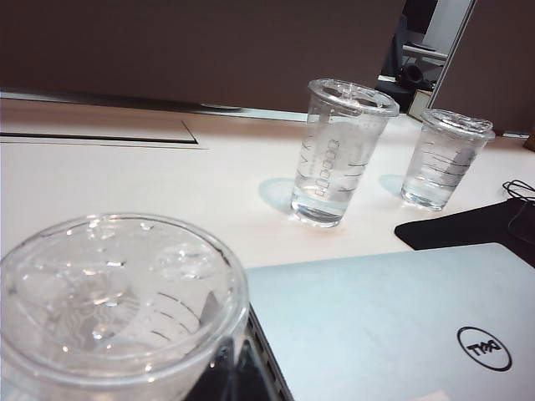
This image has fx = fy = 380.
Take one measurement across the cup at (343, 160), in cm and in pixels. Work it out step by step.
Real size ≈ 15.8 cm
Endpoints: (334, 225), (355, 84)
Size in pixels = √((355 - 334)² + (225 - 84)²) = 143 px
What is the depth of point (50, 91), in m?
0.574
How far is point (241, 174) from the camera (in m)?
0.514
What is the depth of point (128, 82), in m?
0.601
